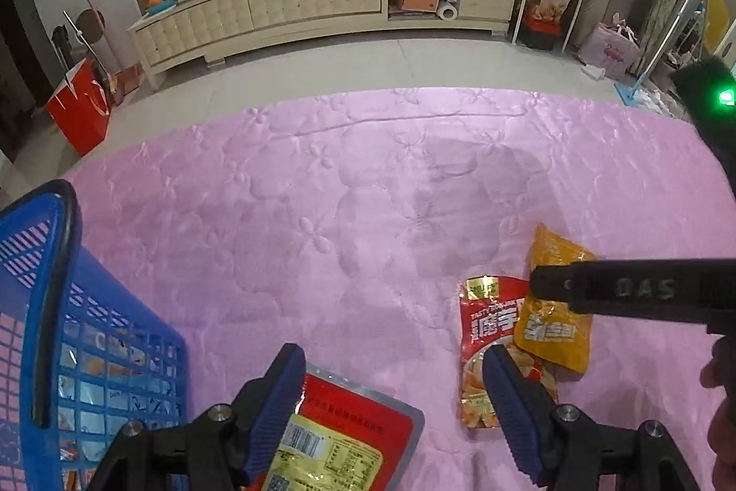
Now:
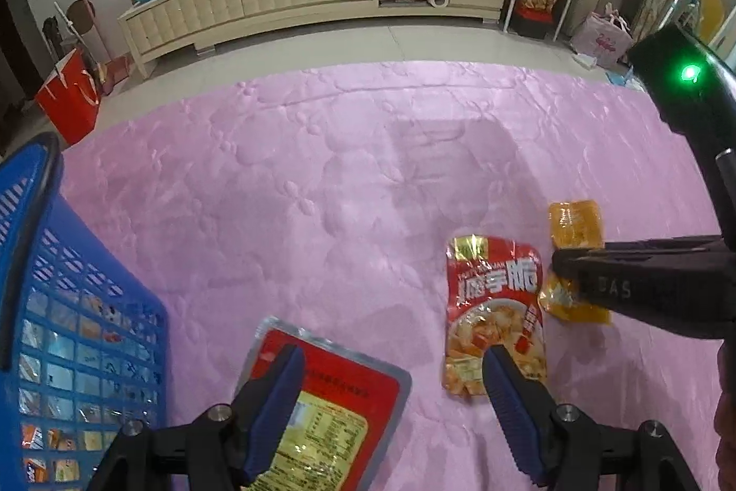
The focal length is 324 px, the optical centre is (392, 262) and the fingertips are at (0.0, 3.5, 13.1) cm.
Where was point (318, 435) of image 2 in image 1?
[335, 466]
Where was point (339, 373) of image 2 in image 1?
[355, 409]
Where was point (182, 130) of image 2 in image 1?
[196, 158]
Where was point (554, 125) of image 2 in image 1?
[565, 154]
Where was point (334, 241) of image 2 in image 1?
[349, 280]
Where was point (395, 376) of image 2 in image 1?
[409, 414]
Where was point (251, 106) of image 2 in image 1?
[264, 135]
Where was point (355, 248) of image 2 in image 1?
[369, 288]
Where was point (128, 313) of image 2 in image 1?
[144, 346]
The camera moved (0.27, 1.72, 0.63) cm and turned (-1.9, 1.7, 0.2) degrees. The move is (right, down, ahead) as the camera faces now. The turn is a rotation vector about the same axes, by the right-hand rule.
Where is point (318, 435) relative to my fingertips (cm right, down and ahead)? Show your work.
In image 1: (335, 466)
Lens distortion: too large to triangulate
Depth by eye ≈ 13.8 cm
Right of the camera ≈ -3.6 cm
Down from the camera ≈ 8.4 cm
From the fingertips = (right, down, depth) - fingertips = (-3.6, 8.4, 13.8) - (0.0, 3.5, 13.1) = (-3.6, 4.9, 0.7) cm
If I closed now, would that point be between the fingertips? no
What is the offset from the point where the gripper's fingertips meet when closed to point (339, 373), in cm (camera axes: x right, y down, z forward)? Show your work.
In image 1: (355, 409)
Lens distortion: too large to triangulate
Depth by eye ≈ 15.1 cm
Right of the camera ≈ -2.6 cm
Down from the camera ≈ 5.4 cm
From the fingertips = (right, down, depth) - fingertips = (-2.6, 5.4, 15.1) - (0.0, 3.5, 13.1) = (-2.6, 1.9, 2.0) cm
If I closed now, would that point be between the fingertips? no
